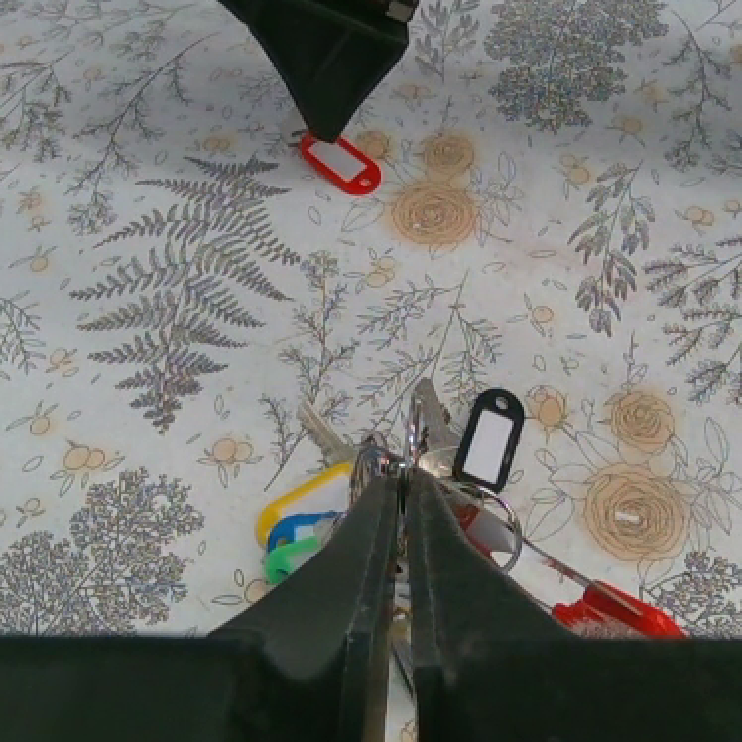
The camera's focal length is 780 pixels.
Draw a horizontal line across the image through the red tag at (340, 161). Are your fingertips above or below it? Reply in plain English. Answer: In the image, the fingertips are below the red tag at (340, 161).
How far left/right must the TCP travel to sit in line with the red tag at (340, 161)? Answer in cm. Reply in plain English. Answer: Taken left-right from the claw, the red tag at (340, 161) is located 3.5 centimetres to the left.
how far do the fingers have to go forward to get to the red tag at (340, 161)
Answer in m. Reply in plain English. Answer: The approach-axis offset between the TCP and the red tag at (340, 161) is 0.259 metres.
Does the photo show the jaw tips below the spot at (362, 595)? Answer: No.
